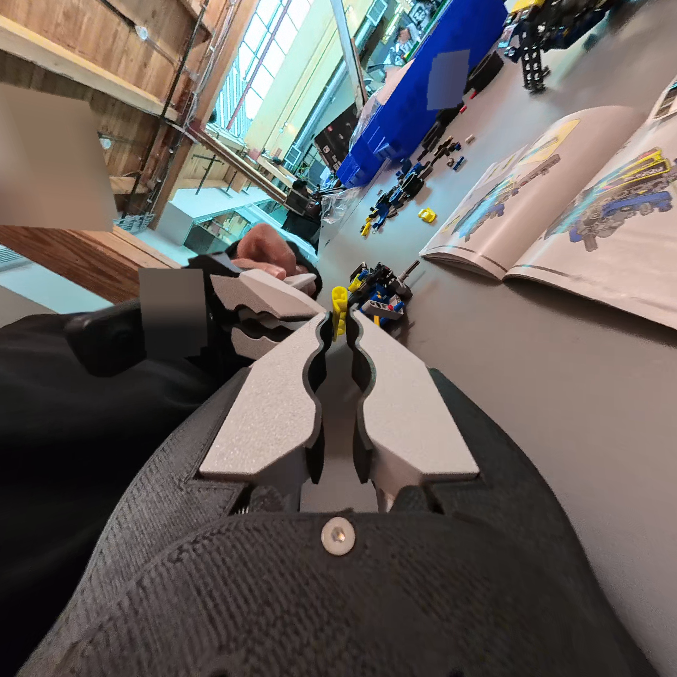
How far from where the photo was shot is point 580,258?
0.393 ft

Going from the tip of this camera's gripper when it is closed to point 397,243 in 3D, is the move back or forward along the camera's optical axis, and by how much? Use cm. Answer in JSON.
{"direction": "forward", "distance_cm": 22.3}

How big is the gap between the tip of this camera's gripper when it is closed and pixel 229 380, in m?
0.08

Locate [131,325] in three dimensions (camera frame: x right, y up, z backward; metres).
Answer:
(-0.152, 0.010, -0.208)

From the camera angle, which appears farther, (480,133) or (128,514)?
(480,133)

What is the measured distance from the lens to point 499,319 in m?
0.16

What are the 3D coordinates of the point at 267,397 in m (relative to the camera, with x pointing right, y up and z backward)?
(-0.021, -0.017, -0.083)

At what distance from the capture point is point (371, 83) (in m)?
4.33

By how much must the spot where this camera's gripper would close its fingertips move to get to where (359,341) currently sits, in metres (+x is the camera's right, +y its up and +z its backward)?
(0.008, -0.015, 0.045)

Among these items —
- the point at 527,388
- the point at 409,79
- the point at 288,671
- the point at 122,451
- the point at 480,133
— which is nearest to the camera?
the point at 288,671

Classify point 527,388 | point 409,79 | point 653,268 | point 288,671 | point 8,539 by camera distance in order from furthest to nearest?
1. point 409,79
2. point 8,539
3. point 527,388
4. point 653,268
5. point 288,671

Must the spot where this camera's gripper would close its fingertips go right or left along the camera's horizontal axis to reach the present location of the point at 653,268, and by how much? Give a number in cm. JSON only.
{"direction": "right", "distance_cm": 11.0}

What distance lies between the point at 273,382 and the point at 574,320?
0.13 m

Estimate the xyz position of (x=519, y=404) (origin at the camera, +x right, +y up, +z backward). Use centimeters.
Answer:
(7.9, -2.9, -12.4)

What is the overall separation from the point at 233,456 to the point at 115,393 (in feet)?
1.01

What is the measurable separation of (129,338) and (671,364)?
284mm

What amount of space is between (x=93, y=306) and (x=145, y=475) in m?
3.92

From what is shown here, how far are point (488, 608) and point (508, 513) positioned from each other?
19mm

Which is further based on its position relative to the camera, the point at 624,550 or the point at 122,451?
the point at 122,451

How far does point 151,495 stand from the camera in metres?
0.06

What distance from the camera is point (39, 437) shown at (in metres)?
0.23

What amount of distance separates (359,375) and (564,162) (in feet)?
0.57

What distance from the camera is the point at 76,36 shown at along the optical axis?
2.73 m

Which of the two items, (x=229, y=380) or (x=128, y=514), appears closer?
(x=128, y=514)

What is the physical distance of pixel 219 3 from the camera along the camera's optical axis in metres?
3.89

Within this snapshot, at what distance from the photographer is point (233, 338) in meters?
0.23

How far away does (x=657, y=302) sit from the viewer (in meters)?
0.09
